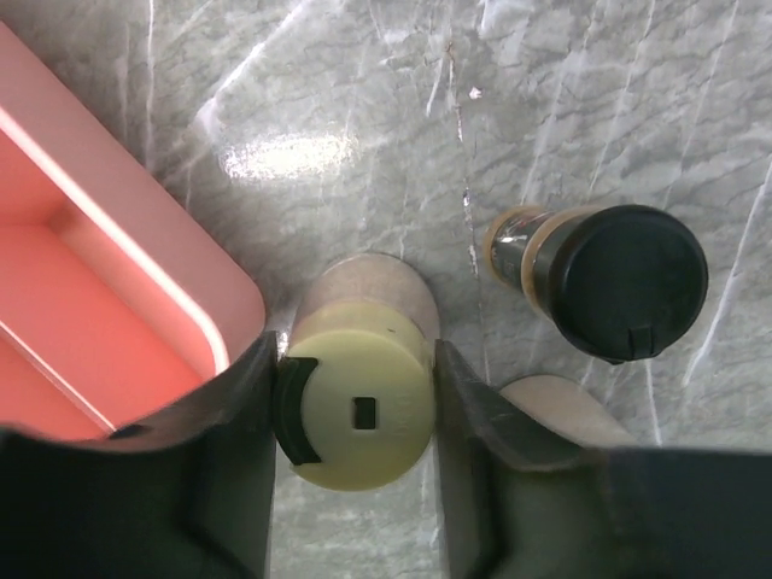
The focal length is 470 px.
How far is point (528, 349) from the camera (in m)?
0.231
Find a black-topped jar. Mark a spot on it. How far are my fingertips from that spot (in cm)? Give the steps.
Where the fingertips would meet: pixel (365, 348), depth ≈ 14.9 cm
Black-topped jar: pixel (618, 274), depth ≈ 11.7 cm
Forward = object depth - fingertip depth = 11.7 - 14.9 = -3.2 cm
Right of the fingertips ≈ 6.4 cm
Down from the fingertips ≈ -2.2 cm
Distance = sqrt(forward^2 + right^2 + down^2) = sqrt((-3.2)^2 + 6.4^2 + (-2.2)^2) = 7.5 cm
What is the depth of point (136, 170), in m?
0.200
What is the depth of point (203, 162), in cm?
21.8
